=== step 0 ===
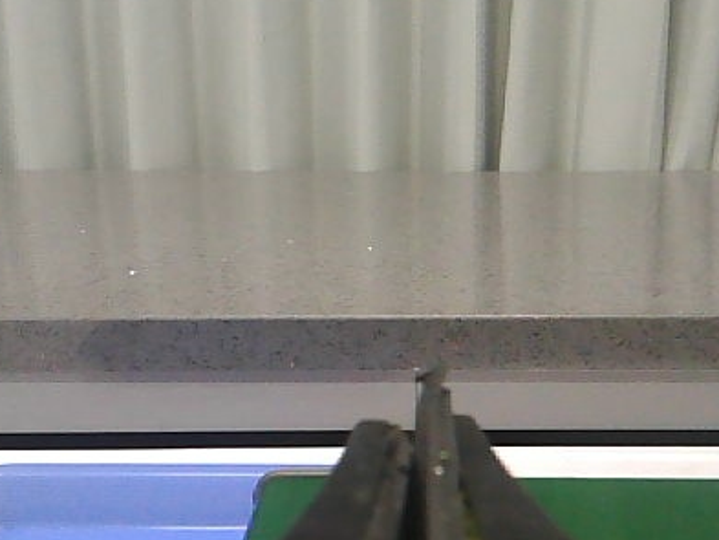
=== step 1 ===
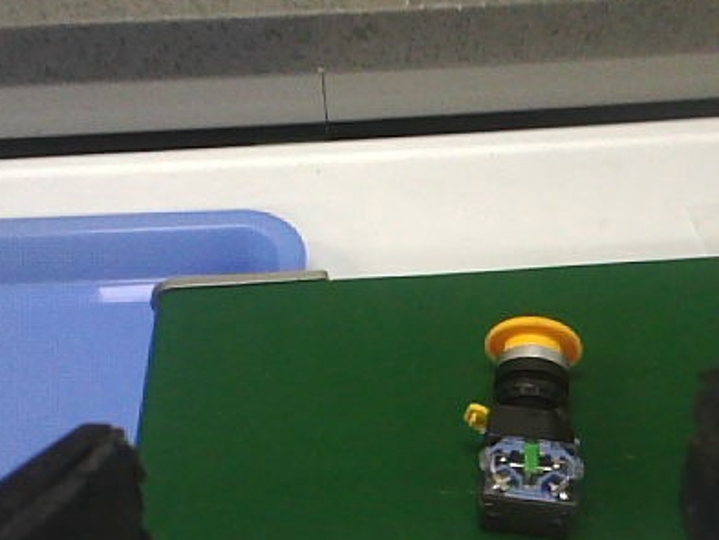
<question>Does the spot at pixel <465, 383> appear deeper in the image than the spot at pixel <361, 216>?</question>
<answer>no</answer>
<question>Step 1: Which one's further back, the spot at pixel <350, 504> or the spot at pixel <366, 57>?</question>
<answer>the spot at pixel <366, 57></answer>
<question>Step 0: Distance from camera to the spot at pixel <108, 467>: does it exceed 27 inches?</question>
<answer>no</answer>
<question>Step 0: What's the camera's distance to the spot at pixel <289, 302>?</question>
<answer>24.9 inches</answer>
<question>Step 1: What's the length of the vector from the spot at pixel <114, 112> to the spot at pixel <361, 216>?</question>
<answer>6.3 inches</answer>
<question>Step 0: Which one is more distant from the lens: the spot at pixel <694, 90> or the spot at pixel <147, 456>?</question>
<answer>the spot at pixel <694, 90></answer>
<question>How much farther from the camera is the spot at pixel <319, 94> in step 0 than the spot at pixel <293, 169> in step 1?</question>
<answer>24.4 inches</answer>
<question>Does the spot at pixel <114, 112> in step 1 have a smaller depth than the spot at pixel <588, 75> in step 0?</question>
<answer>yes</answer>
